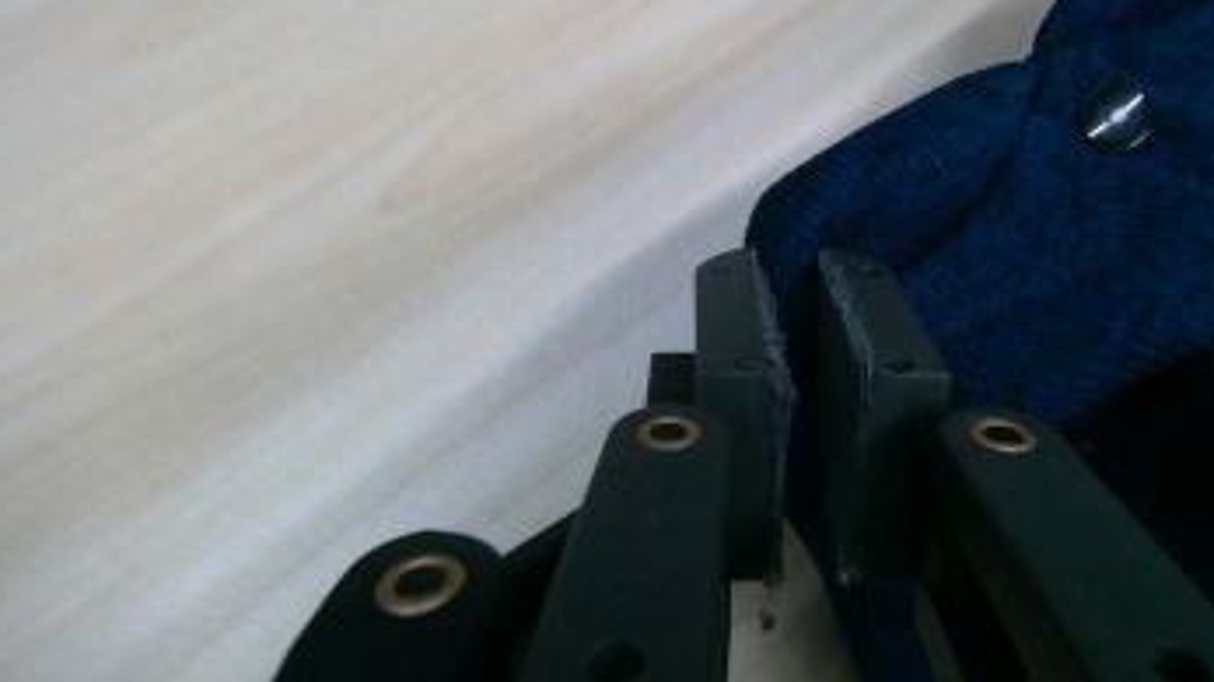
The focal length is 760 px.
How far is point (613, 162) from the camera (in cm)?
16.5
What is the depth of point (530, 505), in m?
0.13
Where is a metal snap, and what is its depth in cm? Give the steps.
Location: (1114, 113)
Edges: (1116, 78), (1116, 152)
Size in pixels = 152 - 78 = 74 px
Real size ~ 1.2 cm
Distance = focal length * real size / size in pixels = 760 * 1.2 / 74 = 12.3 cm
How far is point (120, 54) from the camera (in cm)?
16.6
